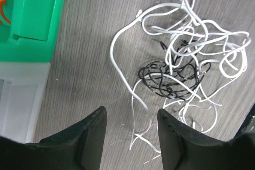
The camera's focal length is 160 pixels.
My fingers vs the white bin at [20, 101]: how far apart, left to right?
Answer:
Taken left-right from the claw, the white bin at [20, 101] is located 78 millimeters left.
